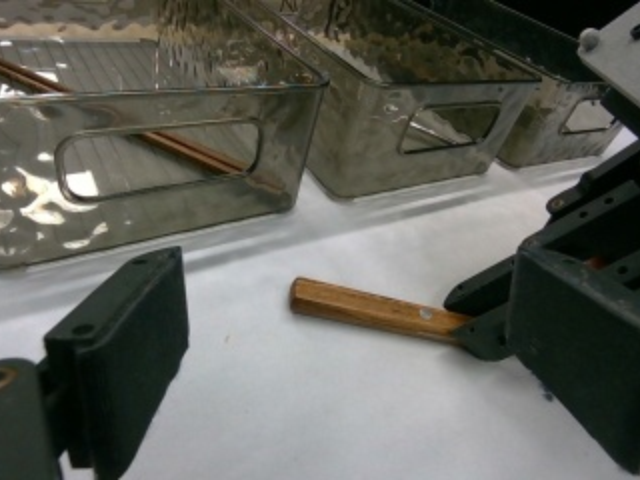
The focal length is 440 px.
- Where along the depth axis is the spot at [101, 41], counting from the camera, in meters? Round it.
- around 0.37 m
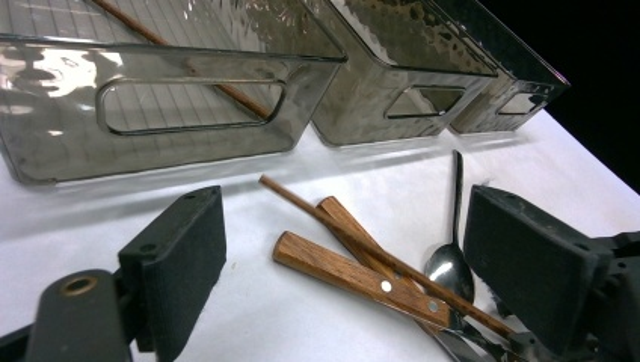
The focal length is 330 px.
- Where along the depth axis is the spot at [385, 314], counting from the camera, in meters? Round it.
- around 0.18 m
